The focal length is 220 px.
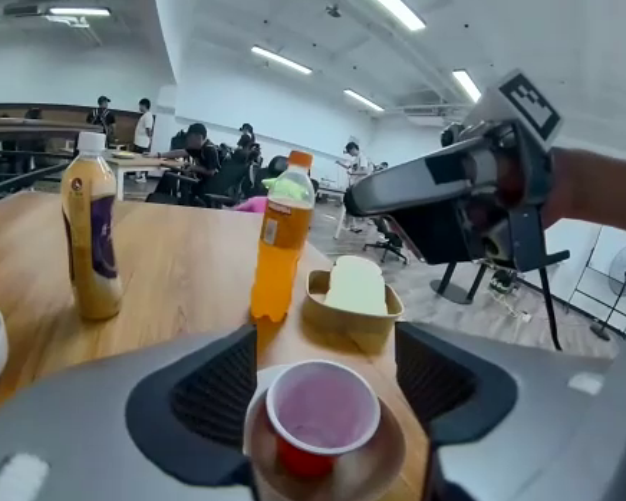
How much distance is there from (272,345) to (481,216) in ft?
0.929

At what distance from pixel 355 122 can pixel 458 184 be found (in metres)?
7.047

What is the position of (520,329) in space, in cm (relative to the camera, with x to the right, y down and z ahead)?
(229.3, 97.8, 177.7)

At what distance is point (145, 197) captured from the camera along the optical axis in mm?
3105

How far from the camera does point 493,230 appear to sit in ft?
0.424

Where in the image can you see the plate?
(366,485)

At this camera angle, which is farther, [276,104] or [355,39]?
[276,104]

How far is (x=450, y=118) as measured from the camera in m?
3.896

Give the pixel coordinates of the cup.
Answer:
(318, 412)

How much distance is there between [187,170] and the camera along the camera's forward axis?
7.375ft

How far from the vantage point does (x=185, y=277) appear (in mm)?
371

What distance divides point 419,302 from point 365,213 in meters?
2.375

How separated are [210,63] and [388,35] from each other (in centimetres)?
402.0

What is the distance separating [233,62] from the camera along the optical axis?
12.925ft

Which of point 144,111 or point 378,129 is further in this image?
point 378,129

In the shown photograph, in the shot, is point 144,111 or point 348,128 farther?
point 348,128

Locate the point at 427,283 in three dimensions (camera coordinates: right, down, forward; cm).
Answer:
(148.3, 46.3, 260.9)

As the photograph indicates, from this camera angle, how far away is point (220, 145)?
2.384 meters

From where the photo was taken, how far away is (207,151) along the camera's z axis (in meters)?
2.169
